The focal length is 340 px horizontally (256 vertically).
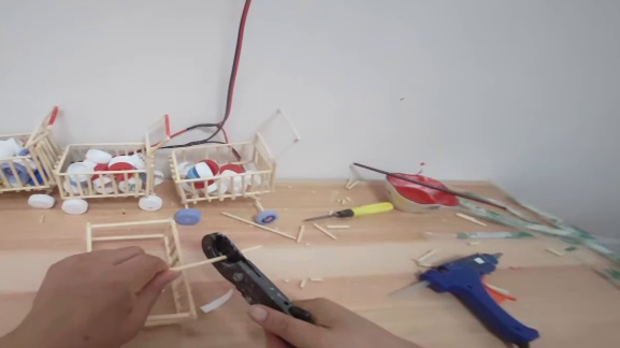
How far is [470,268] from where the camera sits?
500mm

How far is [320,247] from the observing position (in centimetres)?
47.8

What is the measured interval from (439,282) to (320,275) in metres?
0.130

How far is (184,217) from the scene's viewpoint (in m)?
0.418

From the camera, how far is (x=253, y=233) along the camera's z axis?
455 mm

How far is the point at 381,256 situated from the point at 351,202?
0.406 ft

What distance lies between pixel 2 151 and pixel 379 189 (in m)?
0.577

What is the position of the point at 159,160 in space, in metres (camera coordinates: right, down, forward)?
(-0.207, -0.026, 0.454)

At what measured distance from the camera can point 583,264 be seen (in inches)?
25.08

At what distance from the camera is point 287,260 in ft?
1.423

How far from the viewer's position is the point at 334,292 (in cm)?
41.9

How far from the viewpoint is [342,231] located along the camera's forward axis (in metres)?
0.524

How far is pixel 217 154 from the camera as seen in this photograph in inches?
18.68

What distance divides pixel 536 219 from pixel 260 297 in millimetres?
552

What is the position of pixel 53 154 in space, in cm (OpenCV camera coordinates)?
(-30.0, -3.2, 33.7)

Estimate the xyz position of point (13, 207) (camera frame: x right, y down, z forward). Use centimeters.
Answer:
(-36.7, 5.9, 33.8)

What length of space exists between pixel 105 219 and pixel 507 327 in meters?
0.460
